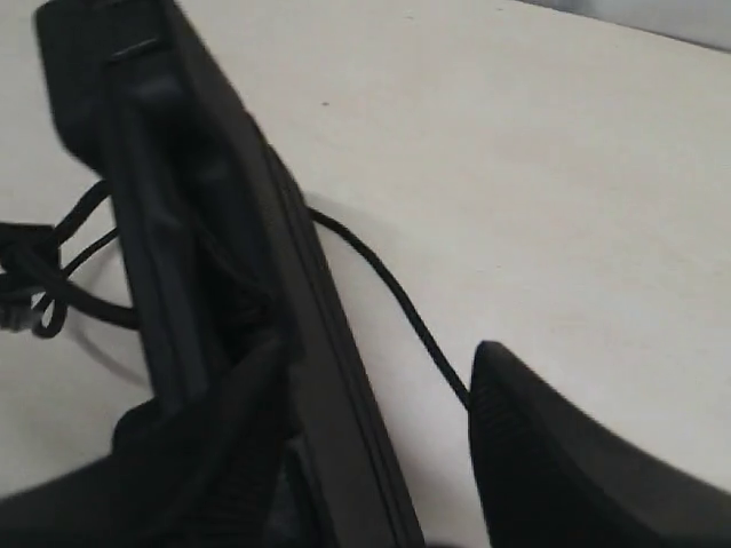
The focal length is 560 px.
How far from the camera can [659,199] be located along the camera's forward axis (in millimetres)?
383

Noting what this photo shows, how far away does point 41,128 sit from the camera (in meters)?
0.50

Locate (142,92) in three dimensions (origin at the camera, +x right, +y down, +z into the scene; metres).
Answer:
(-0.091, -0.074, 0.228)

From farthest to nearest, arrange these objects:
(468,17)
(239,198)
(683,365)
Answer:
1. (468,17)
2. (683,365)
3. (239,198)

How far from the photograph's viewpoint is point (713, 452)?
13.05 inches

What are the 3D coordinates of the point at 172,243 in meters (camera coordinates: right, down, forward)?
(-0.071, -0.011, 0.209)

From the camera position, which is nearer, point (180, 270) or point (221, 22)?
point (180, 270)

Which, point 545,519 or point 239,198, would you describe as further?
point 239,198

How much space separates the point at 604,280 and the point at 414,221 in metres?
0.13

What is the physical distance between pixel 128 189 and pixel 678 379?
0.32 m

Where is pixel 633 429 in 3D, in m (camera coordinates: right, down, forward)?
(0.159, 0.092, 0.342)

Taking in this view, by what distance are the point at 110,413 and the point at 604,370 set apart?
32.9 centimetres

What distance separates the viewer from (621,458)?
74 millimetres

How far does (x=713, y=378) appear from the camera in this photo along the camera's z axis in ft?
1.13

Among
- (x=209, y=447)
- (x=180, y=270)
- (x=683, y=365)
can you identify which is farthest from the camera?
(x=683, y=365)

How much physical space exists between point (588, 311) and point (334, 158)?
215mm

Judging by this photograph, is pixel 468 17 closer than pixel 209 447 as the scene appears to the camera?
No

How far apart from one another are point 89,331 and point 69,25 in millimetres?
245

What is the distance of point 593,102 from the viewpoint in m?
0.41

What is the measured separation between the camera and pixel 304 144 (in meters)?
0.44

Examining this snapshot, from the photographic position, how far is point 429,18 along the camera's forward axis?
0.46m

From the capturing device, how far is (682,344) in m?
0.35

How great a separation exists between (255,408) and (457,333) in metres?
0.30
